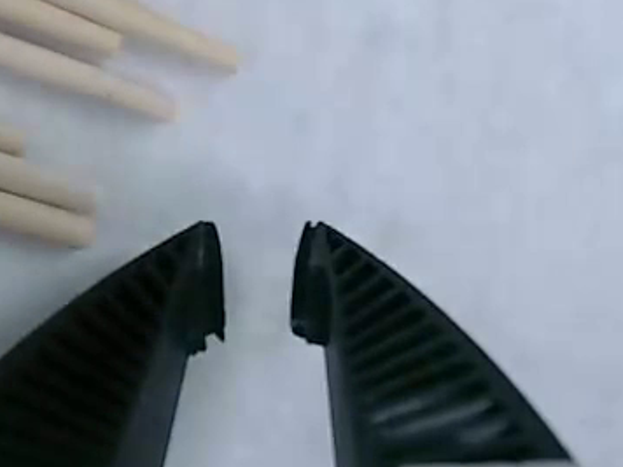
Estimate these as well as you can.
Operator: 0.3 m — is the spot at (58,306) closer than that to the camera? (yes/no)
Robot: yes
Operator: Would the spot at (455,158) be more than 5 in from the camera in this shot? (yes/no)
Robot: yes
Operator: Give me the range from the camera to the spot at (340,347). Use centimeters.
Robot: 10.6 cm
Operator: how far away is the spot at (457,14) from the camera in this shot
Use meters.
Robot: 0.159 m
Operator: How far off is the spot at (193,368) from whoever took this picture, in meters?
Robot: 0.147 m
